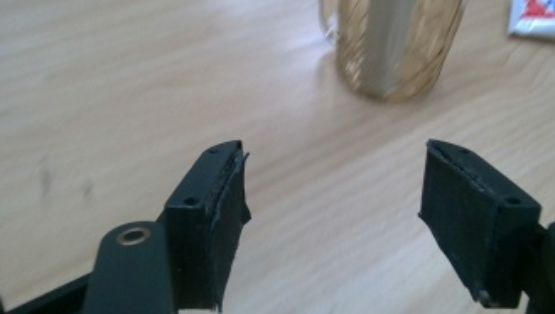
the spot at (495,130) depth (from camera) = 22.1 centimetres.
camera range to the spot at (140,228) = 7.1 centimetres.
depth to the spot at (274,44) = 28.7 centimetres.
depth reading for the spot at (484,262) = 7.3 centimetres.
